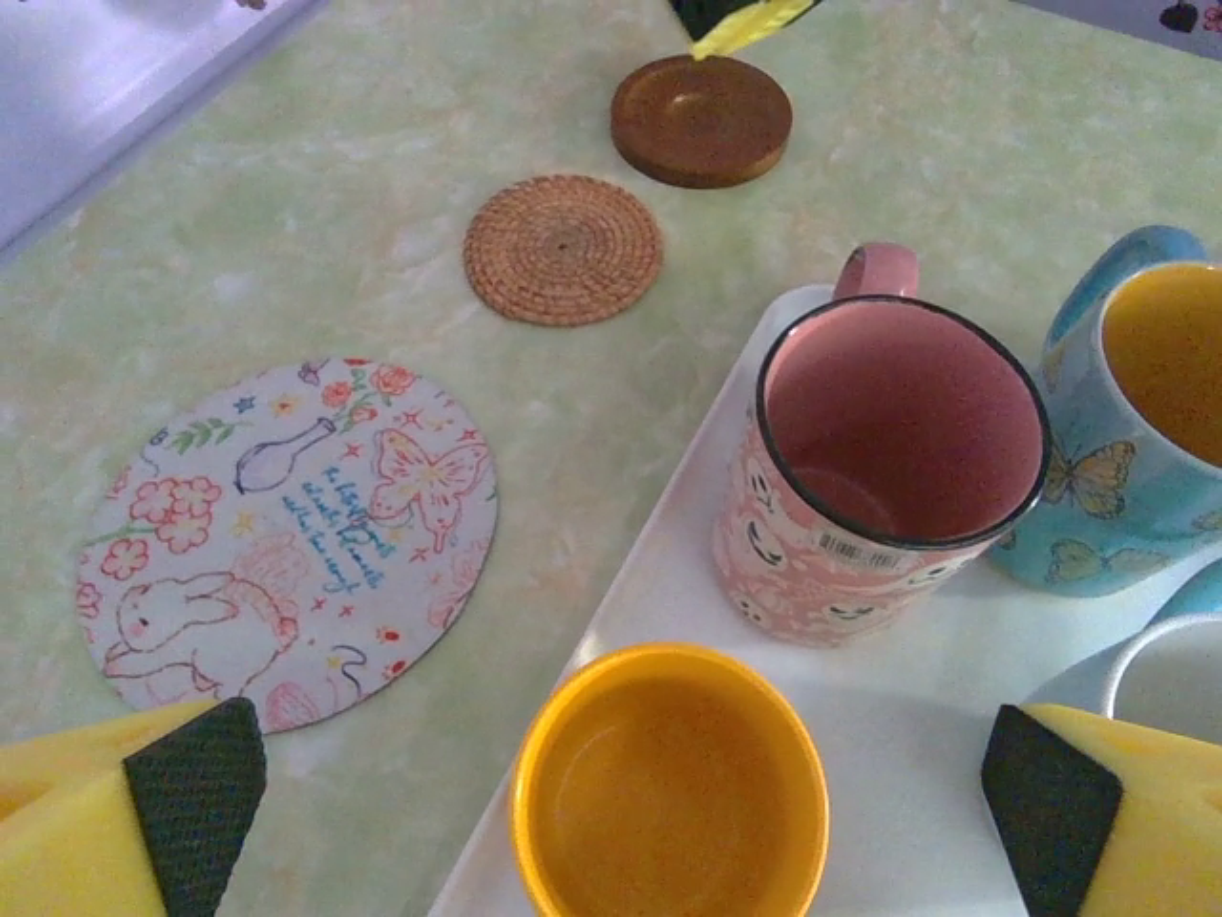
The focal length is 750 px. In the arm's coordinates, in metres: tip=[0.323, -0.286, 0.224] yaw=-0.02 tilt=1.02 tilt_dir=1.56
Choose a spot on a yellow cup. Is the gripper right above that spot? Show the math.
Yellow cup: at (669, 765)
Going straight down, the gripper lands at: (627, 813)
Gap right in the image ≈ 0.015 m
Gap up in the image ≈ 0.016 m
Image right, in the arm's axes = (cos(yaw), sin(yaw)) = (cos(-0.02), sin(-0.02)) = (1.000, -0.020)
Image up, in the arm's axes = (-sin(yaw), cos(yaw)) = (0.020, 1.000)
Move = gap right · image right + gap up · image up = 0.015 · (1.000, -0.020) + 0.016 · (0.020, 1.000) = (0.015, 0.016) m
Target = tip + move = (0.323, -0.286) + (0.015, 0.016) = (0.338, -0.270) m
Distance to move = √(0.015² + 0.016²) = 0.022 m
Lined up (within 0.02 m)? 0.022 ≥ 0.02, so no
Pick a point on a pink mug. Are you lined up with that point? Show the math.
Pink mug: at (898, 430)
Going straight down, the gripper lands at: (627, 813)
Gap right in the image ≈ 0.100 m
Gap up in the image ≈ 0.129 m
Image right, in the arm's axes = (cos(yaw), sin(yaw)) = (cos(-0.02), sin(-0.02)) = (1.000, -0.020)
Image up, in the arm's axes = (-sin(yaw), cos(yaw)) = (0.020, 1.000)
Move = gap right · image right + gap up · image up = 0.100 · (1.000, -0.020) + 0.129 · (0.020, 1.000) = (0.103, 0.127) m
Target = tip + move = (0.323, -0.286) + (0.103, 0.127) = (0.426, -0.159) m
Distance to move = √(0.103² + 0.127²) = 0.164 m
Lined up (within 0.02 m)? 0.164 ≥ 0.02, so no
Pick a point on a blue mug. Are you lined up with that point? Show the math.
Blue mug: at (1165, 363)
Going straight down, the gripper lands at: (627, 813)
Gap right in the image ≈ 0.195 m
Gap up in the image ≈ 0.146 m
Image right, in the arm's axes = (cos(yaw), sin(yaw)) = (cos(-0.02), sin(-0.02)) = (1.000, -0.020)
Image up, in the arm's axes = (-sin(yaw), cos(yaw)) = (0.020, 1.000)
Move = gap right · image right + gap up · image up = 0.195 · (1.000, -0.020) + 0.146 · (0.020, 1.000) = (0.198, 0.142) m
Target = tip + move = (0.323, -0.286) + (0.198, 0.142) = (0.521, -0.144) m
Distance to move = √(0.198² + 0.142²) = 0.244 m
Lined up (within 0.02 m)? 0.244 ≥ 0.02, so no
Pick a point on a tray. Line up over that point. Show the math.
Tray: at (898, 747)
Going straight down, the gripper lands at: (627, 813)
Gap right in the image ≈ 0.104 m
Gap up in the image ≈ 0.025 m
Image right, in the arm's axes = (cos(yaw), sin(yaw)) = (cos(-0.02), sin(-0.02)) = (1.000, -0.020)
Image up, in the arm's axes = (-sin(yaw), cos(yaw)) = (0.020, 1.000)
Move = gap right · image right + gap up · image up = 0.104 · (1.000, -0.020) + 0.025 · (0.020, 1.000) = (0.104, 0.023) m
Target = tip + move = (0.323, -0.286) + (0.104, 0.023) = (0.427, -0.263) m
Distance to move = √(0.104² + 0.023²) = 0.107 m
Lined up to begin with (within 0.02 m)? 0.107 ≥ 0.02, so no
